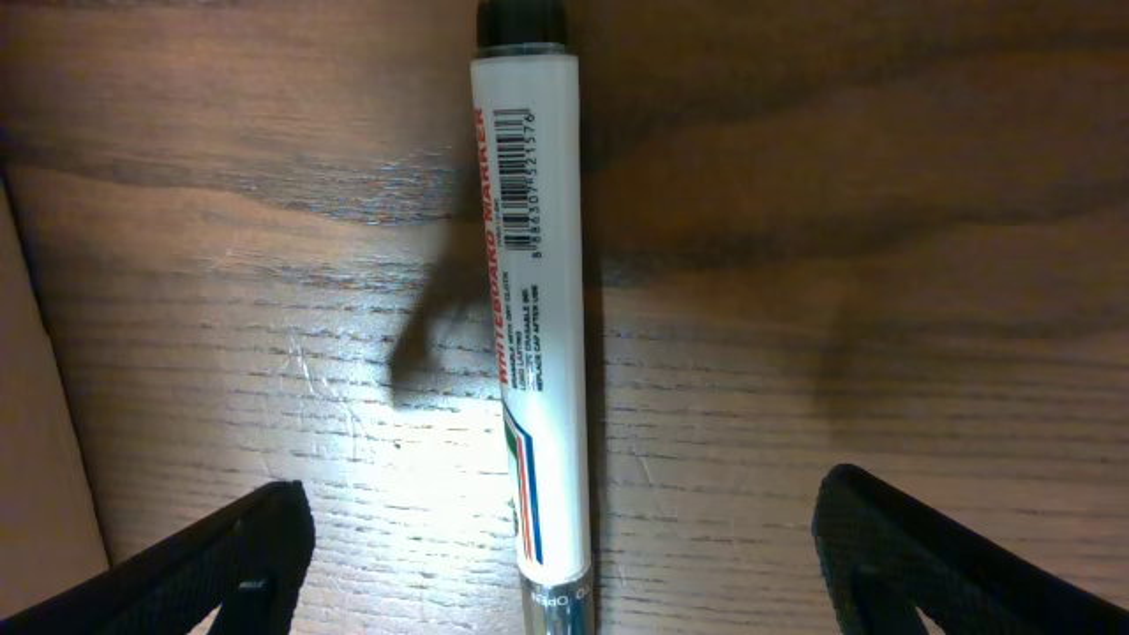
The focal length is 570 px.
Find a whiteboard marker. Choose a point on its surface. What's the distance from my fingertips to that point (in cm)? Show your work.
Where the fingertips would meet: at (558, 525), depth ≈ 9.5 cm
Whiteboard marker: at (523, 69), depth ≈ 7.9 cm
Ahead = object depth - fingertip depth = 7.9 - 9.5 = -1.6 cm
Right of the fingertips ≈ -0.5 cm
Down from the fingertips ≈ -6.9 cm
Total distance = √(ahead² + right² + down²) = √((-1.6)² + (-0.5)² + (-6.9)²) = 7.1 cm
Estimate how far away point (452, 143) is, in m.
0.099
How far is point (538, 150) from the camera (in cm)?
8.2
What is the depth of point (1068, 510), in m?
0.107
